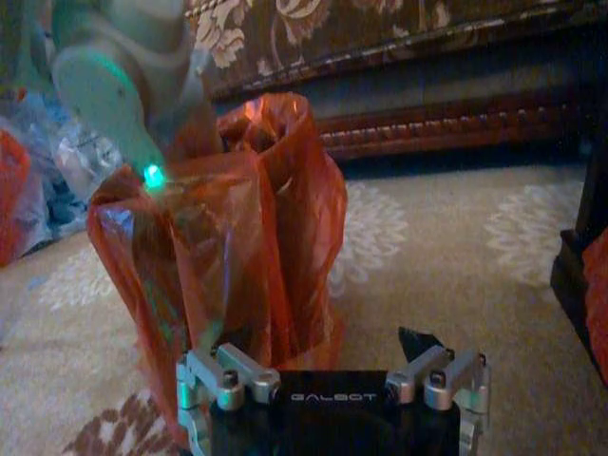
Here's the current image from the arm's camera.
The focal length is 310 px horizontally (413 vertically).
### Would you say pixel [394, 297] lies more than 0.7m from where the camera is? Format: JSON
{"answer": false}

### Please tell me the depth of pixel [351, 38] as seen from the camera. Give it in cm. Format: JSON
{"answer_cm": 67.0}

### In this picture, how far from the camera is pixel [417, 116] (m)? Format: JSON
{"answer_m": 0.775}

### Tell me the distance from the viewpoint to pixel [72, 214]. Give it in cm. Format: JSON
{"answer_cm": 106.2}

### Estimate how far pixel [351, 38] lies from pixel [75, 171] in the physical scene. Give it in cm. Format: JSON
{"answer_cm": 92.8}

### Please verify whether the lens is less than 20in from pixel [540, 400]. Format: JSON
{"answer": true}

